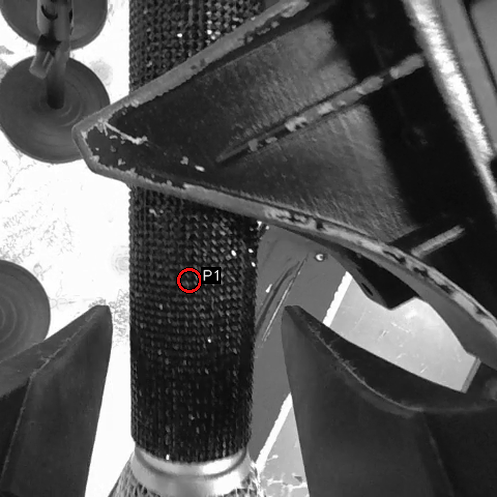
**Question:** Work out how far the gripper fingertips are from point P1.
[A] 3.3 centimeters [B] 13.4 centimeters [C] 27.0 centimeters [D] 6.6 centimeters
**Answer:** A

